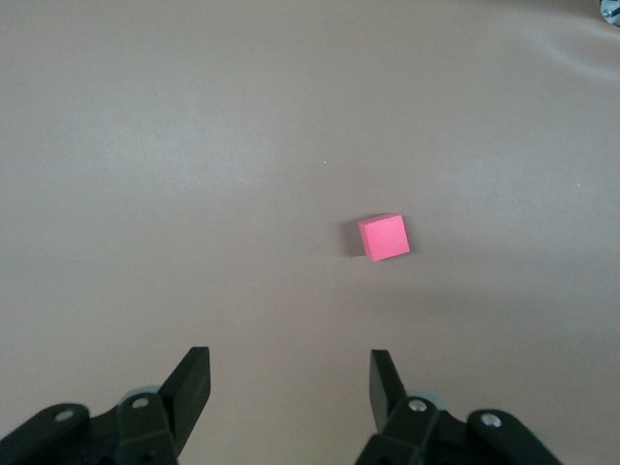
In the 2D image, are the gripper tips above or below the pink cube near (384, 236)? In the 2D image, the gripper tips are below the pink cube near (384, 236).
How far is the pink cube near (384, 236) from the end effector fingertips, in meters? The Euclidean distance from the gripper fingertips to the pink cube near (384, 236) is 0.435 m.
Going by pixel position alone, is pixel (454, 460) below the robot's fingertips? Yes.
